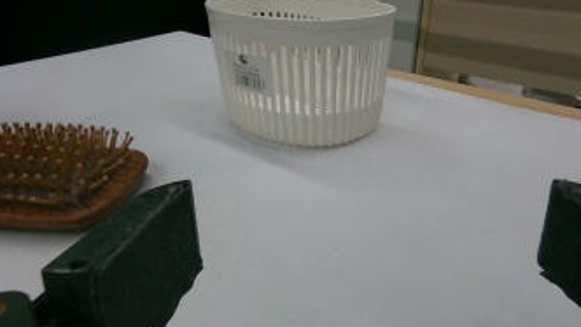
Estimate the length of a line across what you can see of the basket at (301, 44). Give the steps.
Physical size: about 13.8 cm
Edge pixels: (220, 72), (390, 38)
Size in the image = sqrt((390 - 220)^2 + (72 - 38)^2) = 173 px
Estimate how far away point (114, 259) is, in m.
0.06
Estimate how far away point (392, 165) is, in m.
0.29
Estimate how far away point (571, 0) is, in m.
1.16
